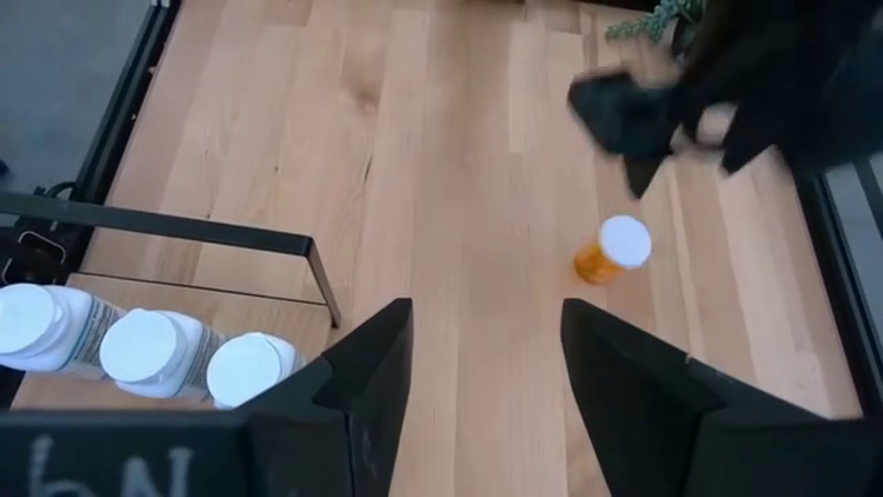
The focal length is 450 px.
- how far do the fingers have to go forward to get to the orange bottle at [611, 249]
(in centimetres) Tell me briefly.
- Roughly 25.6 cm ahead of the tips.
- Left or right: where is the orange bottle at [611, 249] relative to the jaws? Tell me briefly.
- Hmm, right.
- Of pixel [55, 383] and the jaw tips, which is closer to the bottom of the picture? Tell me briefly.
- Pixel [55, 383] is nearer the bottom of the picture than the jaw tips.
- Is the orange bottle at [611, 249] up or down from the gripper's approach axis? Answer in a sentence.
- The gripper should go down.
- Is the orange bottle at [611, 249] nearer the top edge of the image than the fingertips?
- Yes.
